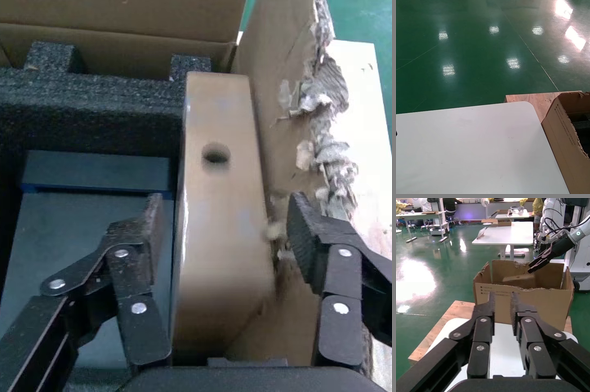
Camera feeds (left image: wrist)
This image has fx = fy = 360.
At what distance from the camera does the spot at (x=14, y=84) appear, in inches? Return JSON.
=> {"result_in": 12.7}
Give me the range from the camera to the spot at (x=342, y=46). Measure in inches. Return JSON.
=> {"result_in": 44.4}
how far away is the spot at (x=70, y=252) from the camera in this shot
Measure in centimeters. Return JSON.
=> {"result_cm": 36.7}
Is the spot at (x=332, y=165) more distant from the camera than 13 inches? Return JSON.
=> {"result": false}
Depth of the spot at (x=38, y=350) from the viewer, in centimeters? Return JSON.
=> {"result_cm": 8.2}
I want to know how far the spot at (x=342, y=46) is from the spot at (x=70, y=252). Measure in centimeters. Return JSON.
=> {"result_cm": 110.3}
